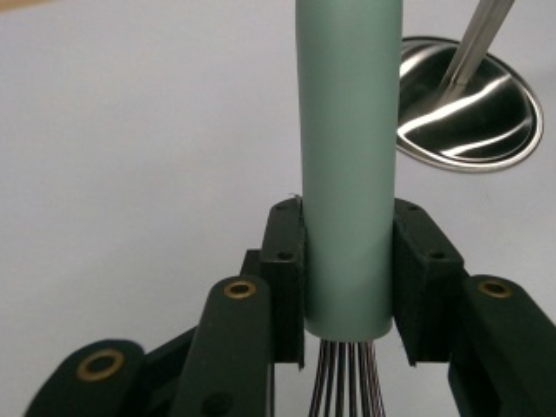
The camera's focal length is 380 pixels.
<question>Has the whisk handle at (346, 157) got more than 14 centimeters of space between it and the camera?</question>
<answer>No</answer>
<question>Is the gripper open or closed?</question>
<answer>The gripper is closed around a pale green handle.</answer>
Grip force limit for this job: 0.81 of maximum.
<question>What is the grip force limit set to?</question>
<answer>0.81 of maximum</answer>
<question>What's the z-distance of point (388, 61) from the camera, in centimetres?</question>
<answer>~7.8 centimeters</answer>
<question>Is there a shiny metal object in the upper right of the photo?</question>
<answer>Yes, a shiny metal object with a round base is in the upper right.</answer>
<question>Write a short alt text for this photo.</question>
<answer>A black gripper holds a whisk by its pale green handle above a light surface, with a shiny metal object nearby.</answer>
